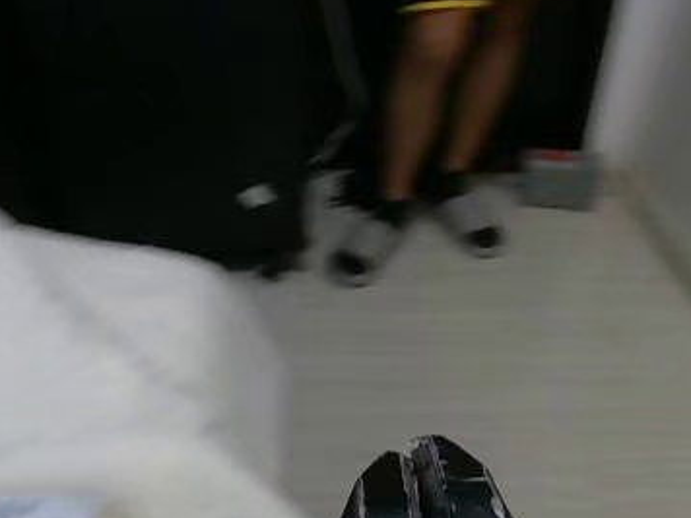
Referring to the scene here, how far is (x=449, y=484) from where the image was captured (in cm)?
8.9

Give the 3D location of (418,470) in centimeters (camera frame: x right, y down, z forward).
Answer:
(0.9, 2.7, 9.9)

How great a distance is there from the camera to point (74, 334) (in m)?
0.67

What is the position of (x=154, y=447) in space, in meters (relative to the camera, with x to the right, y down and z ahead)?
(-0.140, 0.139, 0.579)

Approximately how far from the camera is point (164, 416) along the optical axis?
0.60 meters

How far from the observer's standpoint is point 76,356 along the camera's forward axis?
64.6cm

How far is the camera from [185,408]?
61.2cm

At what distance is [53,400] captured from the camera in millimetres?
607

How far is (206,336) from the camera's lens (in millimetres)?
817

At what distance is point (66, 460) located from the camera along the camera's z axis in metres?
0.56

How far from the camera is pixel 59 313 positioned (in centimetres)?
68.8
